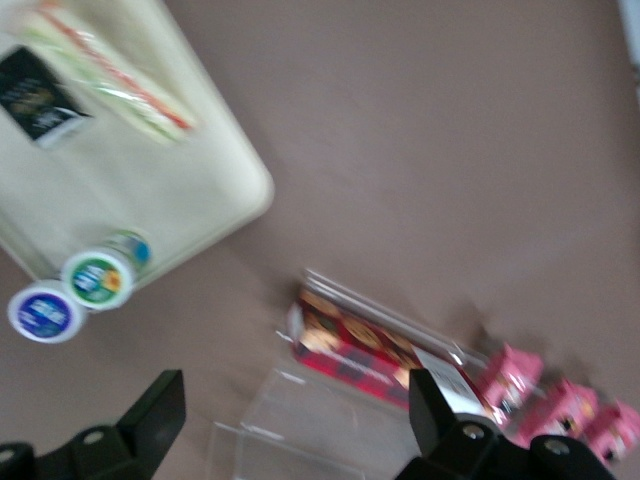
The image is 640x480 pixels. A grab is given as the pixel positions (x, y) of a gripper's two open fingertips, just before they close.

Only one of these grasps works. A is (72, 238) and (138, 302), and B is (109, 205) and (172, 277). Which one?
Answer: A

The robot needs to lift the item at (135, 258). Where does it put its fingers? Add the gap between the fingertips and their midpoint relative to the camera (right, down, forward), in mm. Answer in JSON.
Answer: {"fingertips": [[58, 258], [110, 311]], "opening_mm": 68, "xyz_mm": [-229, 43, 365]}

